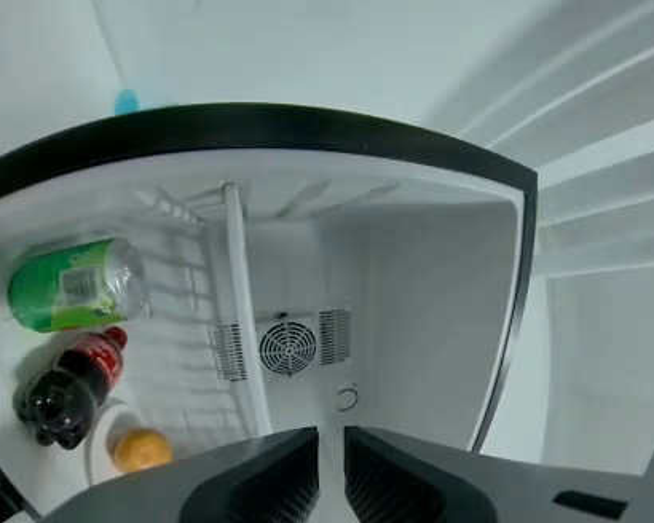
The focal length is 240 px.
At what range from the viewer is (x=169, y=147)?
8.4cm

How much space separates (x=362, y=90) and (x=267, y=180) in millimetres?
642

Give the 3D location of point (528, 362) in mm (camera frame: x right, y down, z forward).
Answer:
(1011, 461, 908)

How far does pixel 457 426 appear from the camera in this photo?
19.8cm

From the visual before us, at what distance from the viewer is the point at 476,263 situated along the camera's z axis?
0.190 metres

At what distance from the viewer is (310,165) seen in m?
0.107

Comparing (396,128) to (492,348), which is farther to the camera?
(492,348)

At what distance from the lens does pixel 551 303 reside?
1.079 meters

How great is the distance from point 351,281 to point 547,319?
4.650 feet

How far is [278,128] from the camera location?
9.6 cm

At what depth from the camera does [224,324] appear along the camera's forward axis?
0.295 metres

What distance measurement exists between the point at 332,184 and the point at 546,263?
963 mm

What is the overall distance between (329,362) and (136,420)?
12.03 inches

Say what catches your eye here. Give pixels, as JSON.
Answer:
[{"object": "green can", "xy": [74, 284]}, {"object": "cola bottle", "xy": [67, 389]}]

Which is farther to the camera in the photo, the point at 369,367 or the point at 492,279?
the point at 369,367

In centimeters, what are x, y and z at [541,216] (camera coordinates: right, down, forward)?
(78.5, -20.2, 72.5)

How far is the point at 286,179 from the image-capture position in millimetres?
120

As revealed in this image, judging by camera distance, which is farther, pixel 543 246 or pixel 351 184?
pixel 543 246
